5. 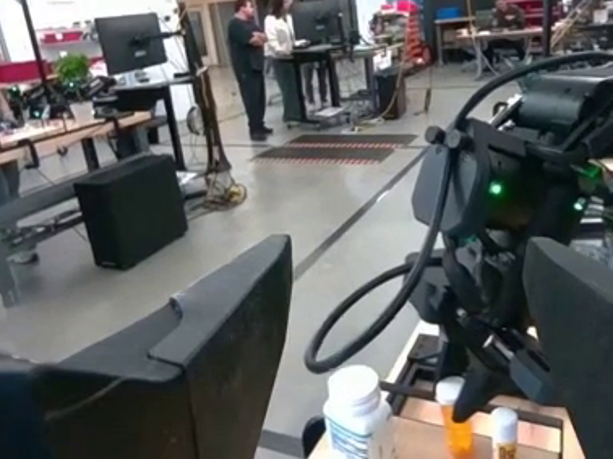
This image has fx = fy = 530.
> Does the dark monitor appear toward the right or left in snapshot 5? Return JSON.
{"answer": "left"}
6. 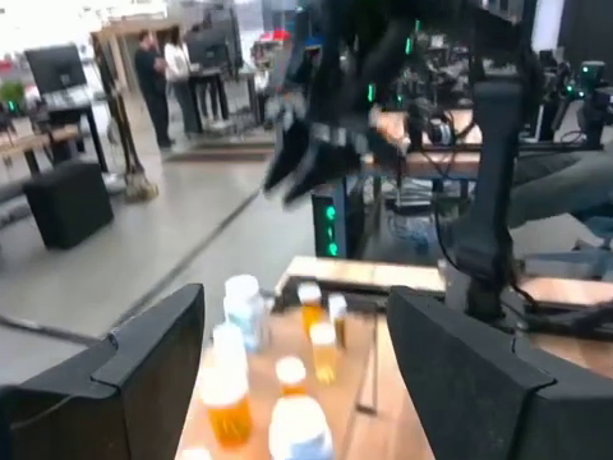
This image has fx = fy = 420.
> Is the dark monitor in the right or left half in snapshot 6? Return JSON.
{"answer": "left"}
